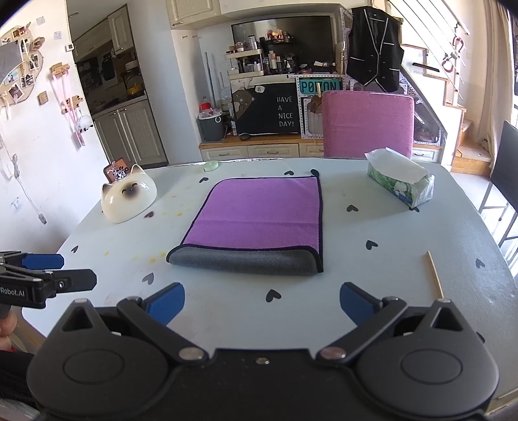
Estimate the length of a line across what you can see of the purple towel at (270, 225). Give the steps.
Actual span ≈ 29.1 cm
Opposite edges: (190, 226), (321, 225)
Span in the image = √((321 − 190)² + (226 − 225)²) = 131 px
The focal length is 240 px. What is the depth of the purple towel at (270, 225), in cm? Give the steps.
Depth = focal length × actual span ÷ span in the image = 240 × 29.1 ÷ 131 = 53.3 cm
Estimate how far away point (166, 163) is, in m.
2.50
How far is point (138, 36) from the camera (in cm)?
147.6
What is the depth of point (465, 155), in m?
1.71
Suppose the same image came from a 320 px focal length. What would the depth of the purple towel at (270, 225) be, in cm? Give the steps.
Depth = focal length × actual span ÷ span in the image = 320 × 29.1 ÷ 131 = 71.1 cm
